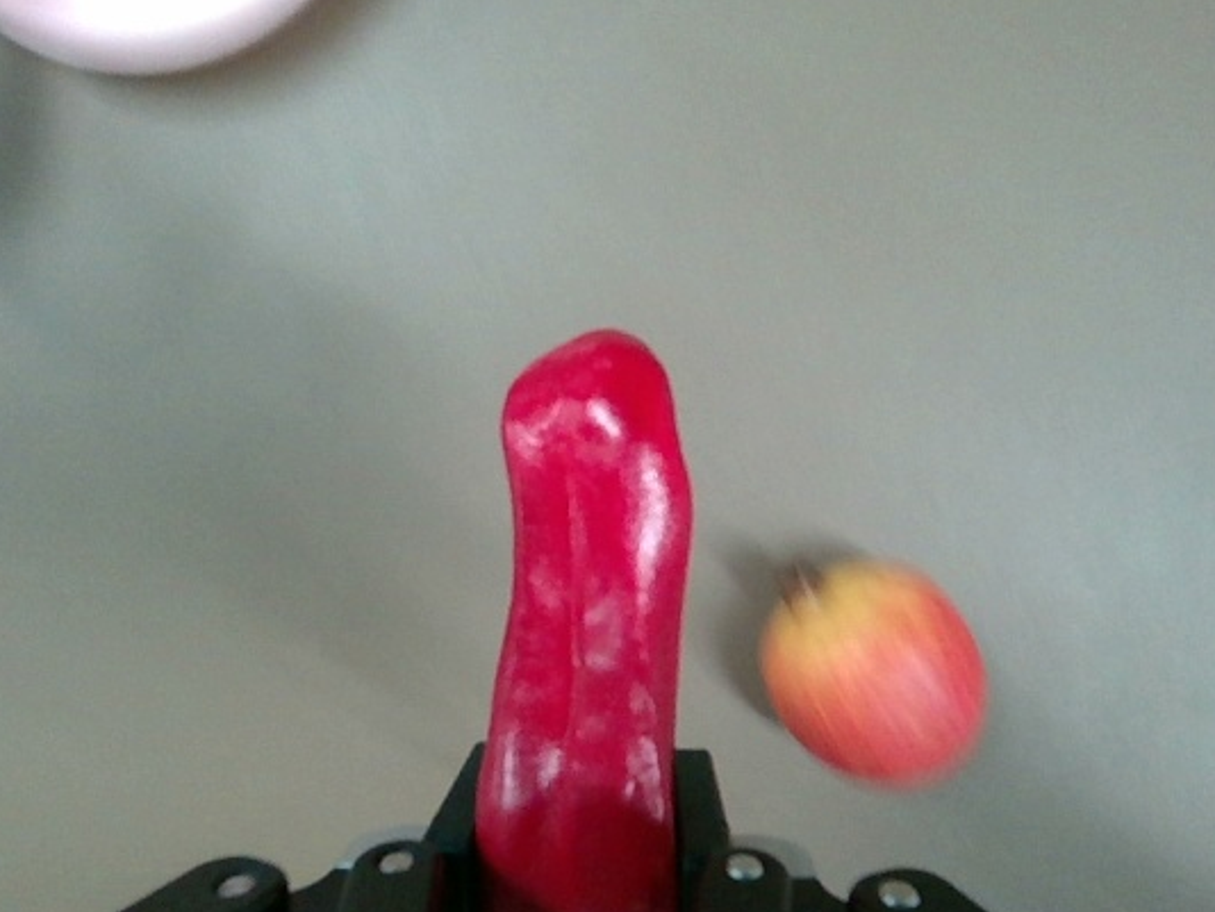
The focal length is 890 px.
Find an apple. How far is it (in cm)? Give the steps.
Pixel: (874, 676)
Edge pixels: (763, 673), (984, 673)
Size in pixels = 984 - 763 = 221 px
Actual size: about 7.3 cm
Distance = focal length * actual size / size in pixels = 890 * 7.3 / 221 = 29.4 cm
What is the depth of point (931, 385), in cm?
34.1
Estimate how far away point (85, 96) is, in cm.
34.8
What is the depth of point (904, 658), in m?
0.286
